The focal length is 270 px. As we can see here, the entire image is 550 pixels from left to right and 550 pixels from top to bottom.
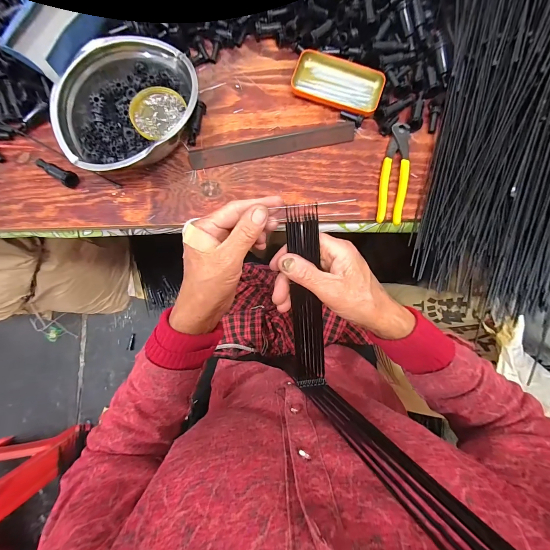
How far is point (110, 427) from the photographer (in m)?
0.269

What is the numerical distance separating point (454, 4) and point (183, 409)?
0.749 metres

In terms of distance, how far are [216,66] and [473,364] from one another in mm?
579

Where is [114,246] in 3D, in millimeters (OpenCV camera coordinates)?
(-607, -109, 1004)

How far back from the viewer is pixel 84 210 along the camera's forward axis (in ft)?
1.410

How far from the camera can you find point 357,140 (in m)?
0.453

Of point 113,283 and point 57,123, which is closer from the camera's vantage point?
point 57,123

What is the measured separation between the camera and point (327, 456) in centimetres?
20.7

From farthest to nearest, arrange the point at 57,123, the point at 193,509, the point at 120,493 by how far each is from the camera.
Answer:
the point at 57,123, the point at 120,493, the point at 193,509

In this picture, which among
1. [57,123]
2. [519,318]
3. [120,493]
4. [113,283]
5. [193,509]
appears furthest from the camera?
[113,283]

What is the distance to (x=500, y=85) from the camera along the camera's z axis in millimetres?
422

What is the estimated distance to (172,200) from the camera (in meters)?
0.432

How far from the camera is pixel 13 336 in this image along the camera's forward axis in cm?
112.1

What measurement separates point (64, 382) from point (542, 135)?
1648 mm

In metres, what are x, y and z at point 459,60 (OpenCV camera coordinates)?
(0.297, -0.345, 0.448)

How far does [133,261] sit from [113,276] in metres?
0.113

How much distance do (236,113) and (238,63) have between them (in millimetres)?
97

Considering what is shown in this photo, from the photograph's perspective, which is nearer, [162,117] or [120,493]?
[120,493]

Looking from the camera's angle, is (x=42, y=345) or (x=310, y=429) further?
(x=42, y=345)

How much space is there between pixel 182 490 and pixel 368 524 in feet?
0.401

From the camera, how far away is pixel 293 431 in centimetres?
23.8

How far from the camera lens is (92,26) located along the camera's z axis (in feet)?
1.331

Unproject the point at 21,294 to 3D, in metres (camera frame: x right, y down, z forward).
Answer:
(-0.808, 0.061, 0.839)
